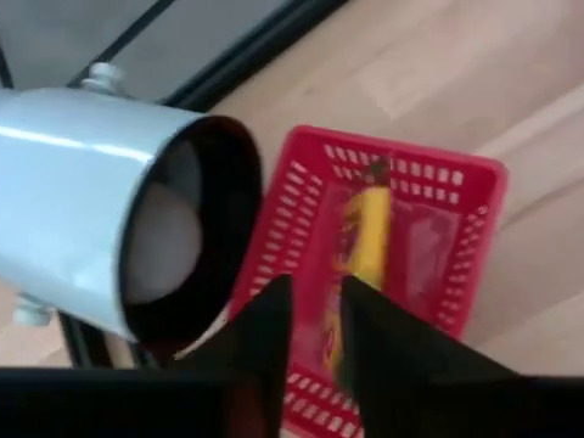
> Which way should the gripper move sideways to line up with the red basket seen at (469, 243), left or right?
right
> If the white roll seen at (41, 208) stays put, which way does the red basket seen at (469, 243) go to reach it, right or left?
left
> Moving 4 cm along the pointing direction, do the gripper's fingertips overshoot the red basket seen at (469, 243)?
No
